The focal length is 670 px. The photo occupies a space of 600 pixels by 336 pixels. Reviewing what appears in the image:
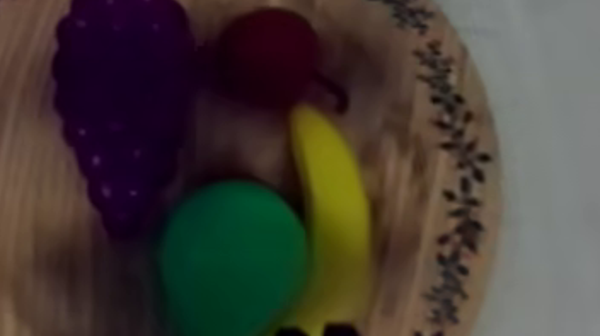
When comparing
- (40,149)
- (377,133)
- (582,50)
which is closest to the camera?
(40,149)

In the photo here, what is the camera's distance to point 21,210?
0.950ft

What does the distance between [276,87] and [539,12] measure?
177 millimetres

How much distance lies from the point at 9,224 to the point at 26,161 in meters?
0.030

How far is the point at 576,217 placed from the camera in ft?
1.162

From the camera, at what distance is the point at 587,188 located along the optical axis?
0.358m

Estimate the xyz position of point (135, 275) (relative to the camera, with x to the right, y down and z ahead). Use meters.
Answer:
(-0.077, 0.049, 0.299)

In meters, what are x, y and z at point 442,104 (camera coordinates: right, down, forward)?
(0.073, -0.033, 0.334)

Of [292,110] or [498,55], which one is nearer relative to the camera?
[292,110]

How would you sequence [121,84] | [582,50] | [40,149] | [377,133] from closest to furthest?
[121,84], [40,149], [377,133], [582,50]

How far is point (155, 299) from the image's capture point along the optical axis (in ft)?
0.981

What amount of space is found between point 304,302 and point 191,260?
0.177 feet

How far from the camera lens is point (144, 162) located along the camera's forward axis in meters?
0.271

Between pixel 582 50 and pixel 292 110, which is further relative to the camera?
pixel 582 50

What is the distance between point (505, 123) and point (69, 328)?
0.249 meters

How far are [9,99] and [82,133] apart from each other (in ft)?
0.182

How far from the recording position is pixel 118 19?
0.268 metres

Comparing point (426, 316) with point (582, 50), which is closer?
point (426, 316)

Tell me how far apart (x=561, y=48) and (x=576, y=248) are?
4.62 inches

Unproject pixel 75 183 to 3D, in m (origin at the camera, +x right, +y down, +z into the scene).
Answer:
(-0.105, 0.007, 0.298)

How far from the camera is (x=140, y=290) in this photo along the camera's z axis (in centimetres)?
29.8

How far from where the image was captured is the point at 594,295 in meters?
0.352

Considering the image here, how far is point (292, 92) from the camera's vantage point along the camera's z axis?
0.293 metres
